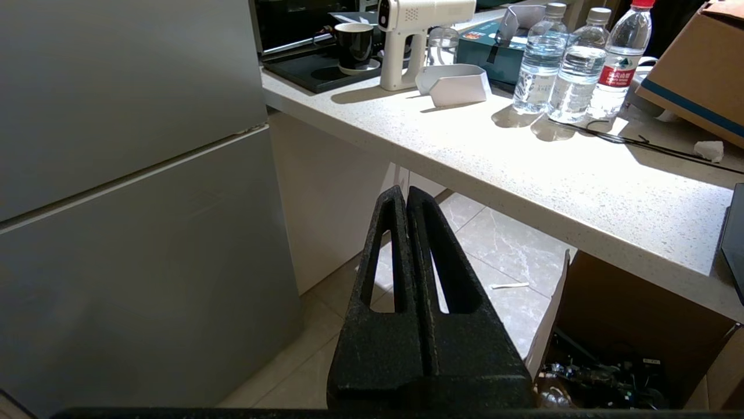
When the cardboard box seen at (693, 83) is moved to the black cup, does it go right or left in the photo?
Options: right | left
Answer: left
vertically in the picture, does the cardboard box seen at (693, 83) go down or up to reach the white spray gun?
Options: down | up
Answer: up
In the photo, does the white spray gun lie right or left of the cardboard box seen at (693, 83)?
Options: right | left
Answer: left
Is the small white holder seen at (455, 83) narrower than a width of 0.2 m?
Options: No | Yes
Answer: Yes
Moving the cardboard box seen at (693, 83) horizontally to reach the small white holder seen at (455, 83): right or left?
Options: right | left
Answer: left
